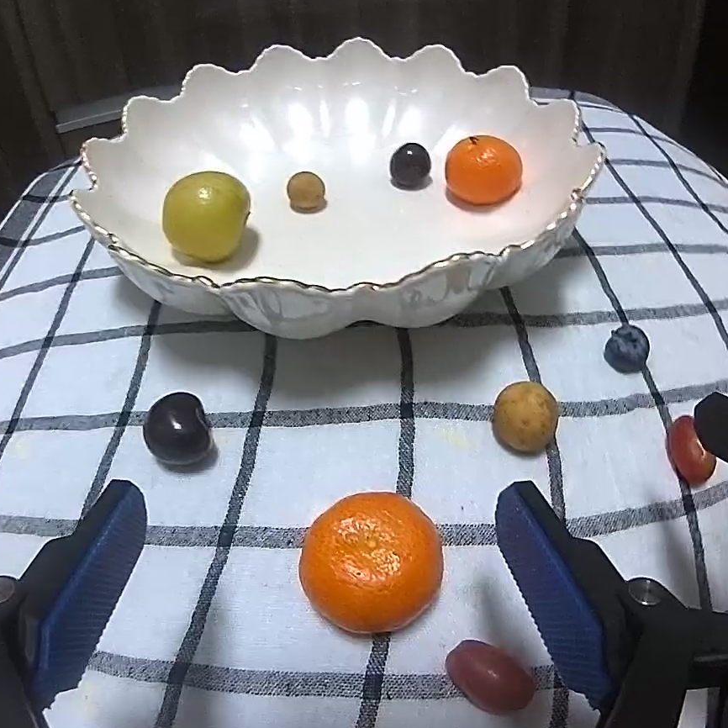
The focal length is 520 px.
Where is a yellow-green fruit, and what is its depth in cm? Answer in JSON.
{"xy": [207, 218], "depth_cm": 24.3}
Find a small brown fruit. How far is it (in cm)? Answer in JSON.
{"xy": [305, 191], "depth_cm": 28.8}
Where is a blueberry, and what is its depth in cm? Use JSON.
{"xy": [626, 348], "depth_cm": 20.4}
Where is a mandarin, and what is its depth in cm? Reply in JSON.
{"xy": [373, 562], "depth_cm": 13.5}
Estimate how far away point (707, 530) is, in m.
0.151
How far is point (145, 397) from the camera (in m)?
0.224
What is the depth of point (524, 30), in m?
0.580
